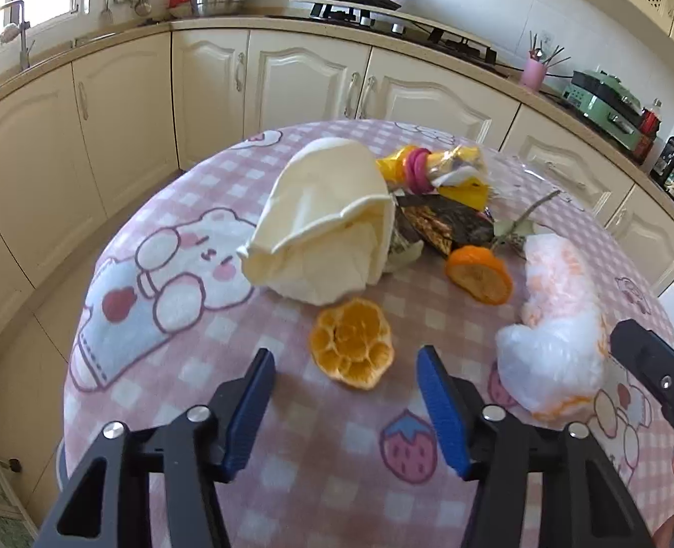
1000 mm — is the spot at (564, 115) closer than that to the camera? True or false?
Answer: true
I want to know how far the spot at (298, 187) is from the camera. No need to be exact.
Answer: about 144 mm
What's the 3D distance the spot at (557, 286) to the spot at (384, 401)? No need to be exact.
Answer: about 114 mm
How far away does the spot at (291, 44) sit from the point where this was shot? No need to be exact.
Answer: about 697 mm
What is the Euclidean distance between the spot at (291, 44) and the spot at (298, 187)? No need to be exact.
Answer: about 841 mm
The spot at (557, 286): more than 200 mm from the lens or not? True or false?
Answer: false
